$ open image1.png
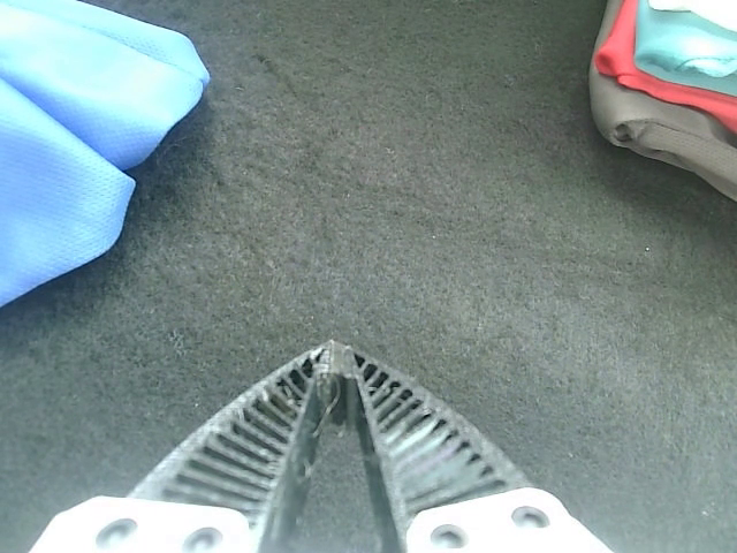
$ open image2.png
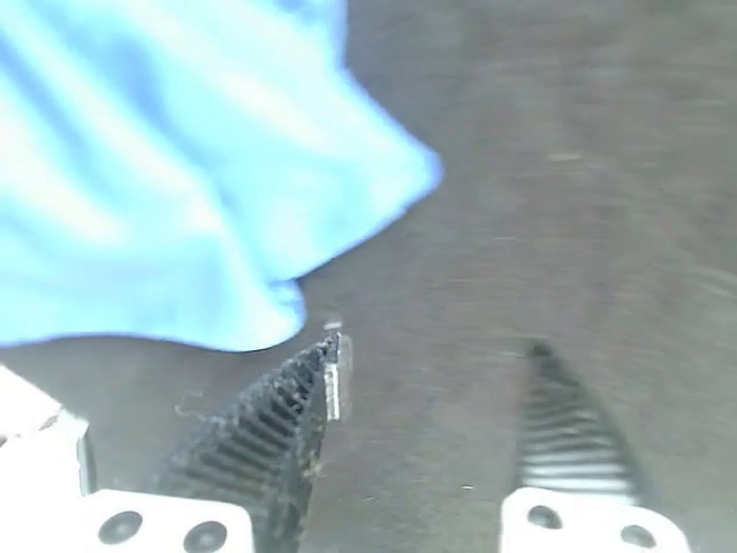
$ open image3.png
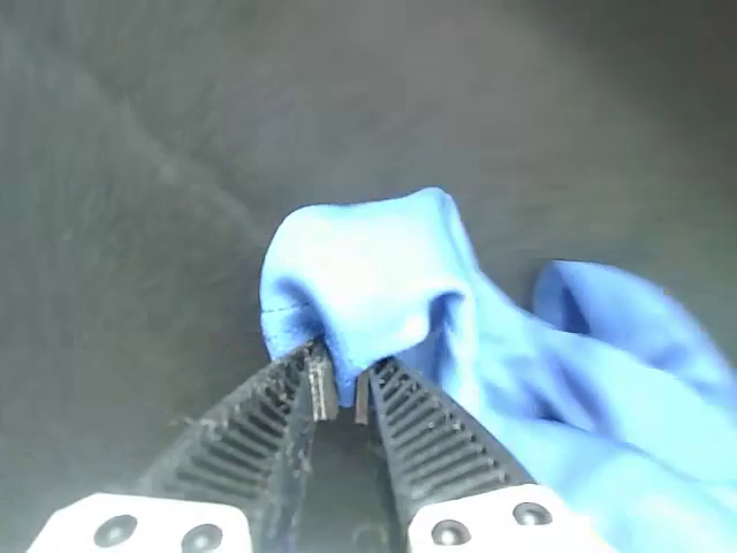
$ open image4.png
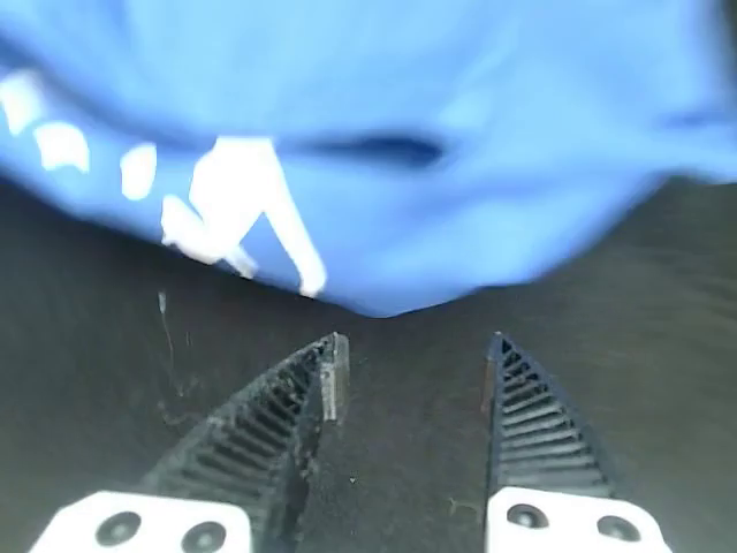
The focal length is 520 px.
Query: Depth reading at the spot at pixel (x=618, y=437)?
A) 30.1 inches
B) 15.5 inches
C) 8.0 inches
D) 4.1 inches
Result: C
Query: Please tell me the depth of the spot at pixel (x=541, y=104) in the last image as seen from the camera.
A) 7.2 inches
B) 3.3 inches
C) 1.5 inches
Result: A
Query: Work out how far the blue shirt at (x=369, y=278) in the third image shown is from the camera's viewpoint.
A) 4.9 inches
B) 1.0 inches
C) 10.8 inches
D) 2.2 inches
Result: A
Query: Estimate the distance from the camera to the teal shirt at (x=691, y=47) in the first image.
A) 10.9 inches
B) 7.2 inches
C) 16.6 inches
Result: B
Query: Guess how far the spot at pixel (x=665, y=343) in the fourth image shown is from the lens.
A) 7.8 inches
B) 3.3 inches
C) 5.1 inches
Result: A
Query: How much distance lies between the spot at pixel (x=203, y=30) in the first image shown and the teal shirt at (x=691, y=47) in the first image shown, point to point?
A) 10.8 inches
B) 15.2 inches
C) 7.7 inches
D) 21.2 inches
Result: C
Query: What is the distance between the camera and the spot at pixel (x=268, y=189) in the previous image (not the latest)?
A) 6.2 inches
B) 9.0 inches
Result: B
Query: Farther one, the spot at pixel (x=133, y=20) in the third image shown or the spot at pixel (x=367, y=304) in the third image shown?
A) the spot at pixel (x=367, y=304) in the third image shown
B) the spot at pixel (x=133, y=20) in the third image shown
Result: B
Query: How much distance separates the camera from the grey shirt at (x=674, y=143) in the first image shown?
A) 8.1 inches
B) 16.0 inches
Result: A
